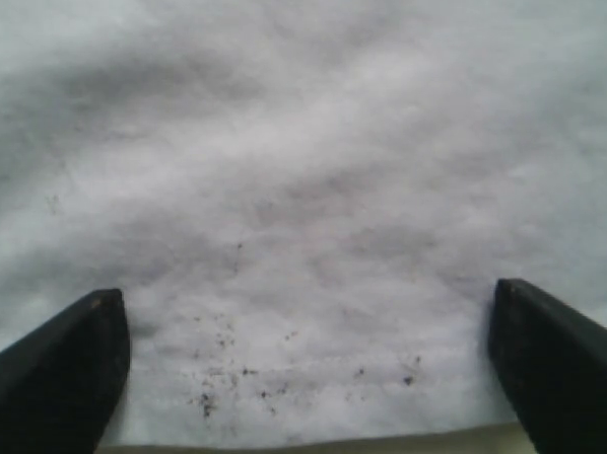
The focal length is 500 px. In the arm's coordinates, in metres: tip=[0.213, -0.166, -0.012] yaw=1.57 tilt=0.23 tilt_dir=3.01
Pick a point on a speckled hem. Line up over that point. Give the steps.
Speckled hem: pixel (283, 384)
Where the gripper would land: (308, 314)
Error right in the picture ≈ -0.007 m
Error up in the picture ≈ -0.017 m
Picture right, in the arm's axes = (cos(yaw), sin(yaw)) = (cos(1.57), sin(1.57)) = (0.001, 1.000)
Picture up, in the arm's axes = (-sin(yaw), cos(yaw)) = (-1.000, 0.001)
Move = error right × picture right + error up × picture up = -0.007 × (0.001, 1.000) + (-0.017) × (-1.000, 0.001) = (0.017, -0.007) m
New position = tip + move = (0.213, -0.166) + (0.017, -0.007) = (0.230, -0.173) m
Length of the move = √(0.017² + (-0.007)²) = 0.018 m
Lined up already (within 0.02 m)? 0.018 < 0.02, so yes
